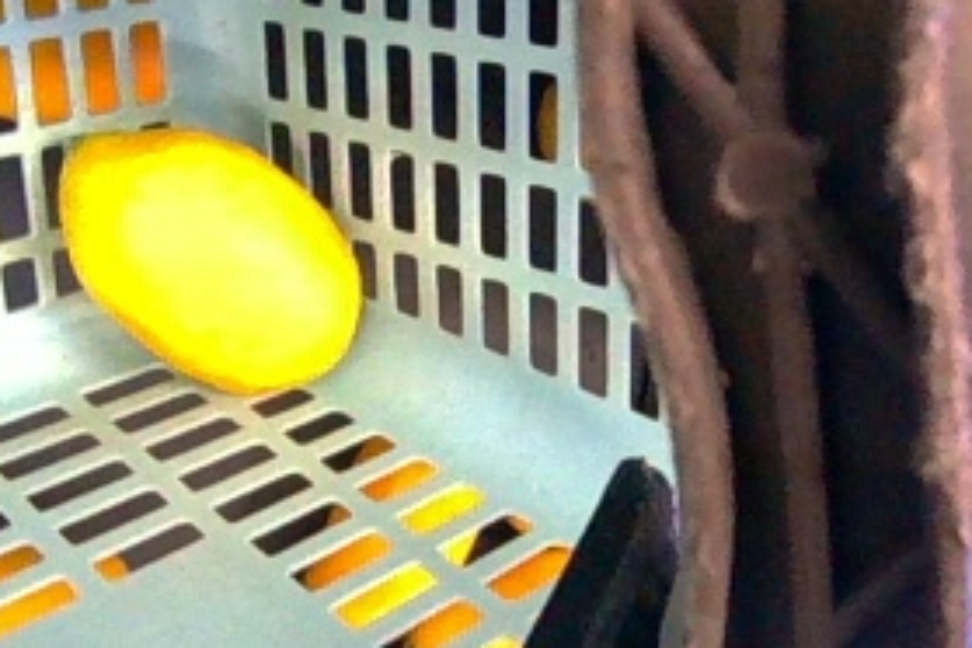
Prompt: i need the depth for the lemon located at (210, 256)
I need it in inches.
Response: 12.7 in.

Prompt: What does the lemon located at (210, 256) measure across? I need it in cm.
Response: 5.1 cm.

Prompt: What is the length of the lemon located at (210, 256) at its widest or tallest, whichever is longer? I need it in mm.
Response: 78 mm.

